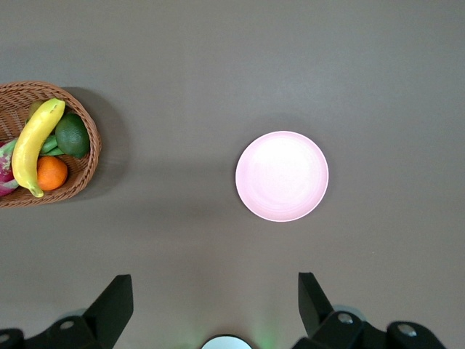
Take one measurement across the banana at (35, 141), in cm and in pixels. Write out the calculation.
Physical size ≈ 17.1 cm
Edges: (24, 187), (46, 101)
Apparent size = √((46 − 24)² + (187 − 101)²) = 89 px
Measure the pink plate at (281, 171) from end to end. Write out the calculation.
Physical size ≈ 19.9 cm
Edges: (235, 176), (328, 176)
Apparent size = 328 − 235 = 93 px
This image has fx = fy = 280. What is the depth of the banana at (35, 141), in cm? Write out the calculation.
Depth = focal length × physical size / apparent size = 280 × 17.1 / 89 = 53.8 cm
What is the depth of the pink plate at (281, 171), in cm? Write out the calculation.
Depth = focal length × physical size / apparent size = 280 × 19.9 / 93 = 59.9 cm
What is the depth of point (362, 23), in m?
0.559
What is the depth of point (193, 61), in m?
0.587
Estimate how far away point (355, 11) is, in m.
0.555
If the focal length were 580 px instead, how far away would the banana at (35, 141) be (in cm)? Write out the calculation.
Depth = focal length × physical size / apparent size = 580 × 17.1 / 89 = 111.4 cm
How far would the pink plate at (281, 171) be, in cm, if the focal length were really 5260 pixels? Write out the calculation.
Depth = focal length × physical size / apparent size = 5260 × 19.9 / 93 = 1125.5 cm
